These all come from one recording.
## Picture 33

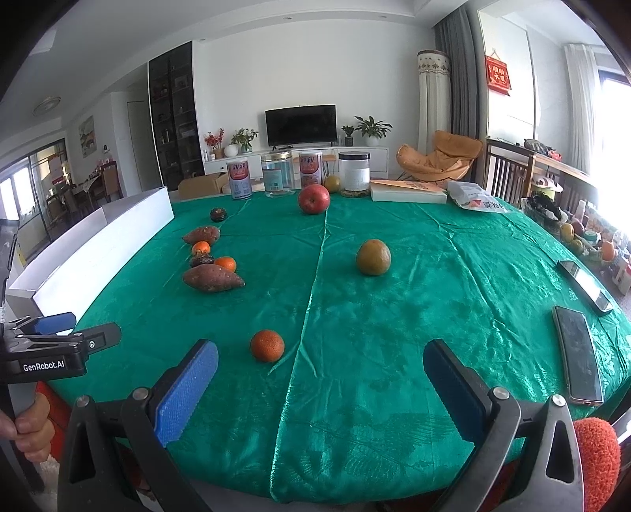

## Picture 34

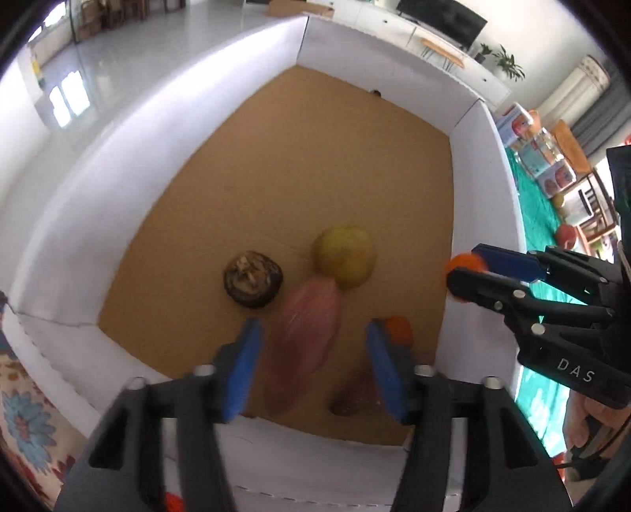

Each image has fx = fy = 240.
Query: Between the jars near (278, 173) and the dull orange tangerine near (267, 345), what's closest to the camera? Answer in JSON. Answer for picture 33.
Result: {"value": "dull orange tangerine"}
